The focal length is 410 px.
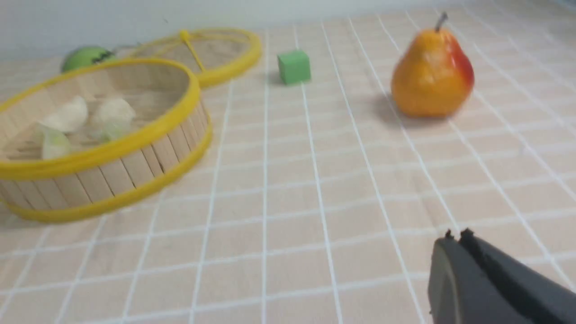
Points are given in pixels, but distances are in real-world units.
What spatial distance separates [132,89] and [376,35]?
365 mm

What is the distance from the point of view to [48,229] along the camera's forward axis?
1.197 ft

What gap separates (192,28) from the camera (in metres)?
0.736

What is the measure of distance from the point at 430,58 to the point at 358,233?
7.41 inches

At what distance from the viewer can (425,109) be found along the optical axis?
404 millimetres

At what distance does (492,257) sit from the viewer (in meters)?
0.096

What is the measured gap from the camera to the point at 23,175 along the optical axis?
341 millimetres

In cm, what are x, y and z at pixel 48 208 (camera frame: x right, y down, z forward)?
(-21.8, 3.4, 36.2)

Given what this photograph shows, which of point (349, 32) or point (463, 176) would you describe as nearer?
point (463, 176)

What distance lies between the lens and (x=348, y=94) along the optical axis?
49.3 cm

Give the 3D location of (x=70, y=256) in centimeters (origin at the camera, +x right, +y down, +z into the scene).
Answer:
(-18.3, 7.1, 33.2)

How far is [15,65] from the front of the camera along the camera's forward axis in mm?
754

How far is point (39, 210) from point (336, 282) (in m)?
0.274

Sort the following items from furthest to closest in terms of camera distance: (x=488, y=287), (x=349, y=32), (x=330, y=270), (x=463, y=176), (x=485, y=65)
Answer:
1. (x=349, y=32)
2. (x=485, y=65)
3. (x=463, y=176)
4. (x=330, y=270)
5. (x=488, y=287)

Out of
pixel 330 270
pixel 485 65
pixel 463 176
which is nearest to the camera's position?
pixel 330 270

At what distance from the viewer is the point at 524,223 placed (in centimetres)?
29.2

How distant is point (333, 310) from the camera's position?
25.7 centimetres

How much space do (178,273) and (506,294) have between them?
25.8 centimetres

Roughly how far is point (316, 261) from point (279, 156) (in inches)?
5.65

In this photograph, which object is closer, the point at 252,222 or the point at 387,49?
the point at 252,222

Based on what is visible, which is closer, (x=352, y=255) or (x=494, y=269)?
(x=494, y=269)

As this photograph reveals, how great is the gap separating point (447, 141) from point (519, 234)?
0.125 meters

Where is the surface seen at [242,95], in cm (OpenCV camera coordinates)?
(-7.0, -9.7, 53.2)
